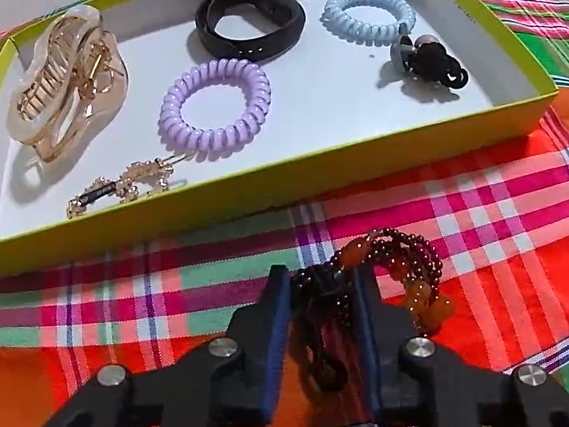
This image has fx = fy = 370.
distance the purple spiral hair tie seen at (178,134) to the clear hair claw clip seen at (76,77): 5.7 centimetres
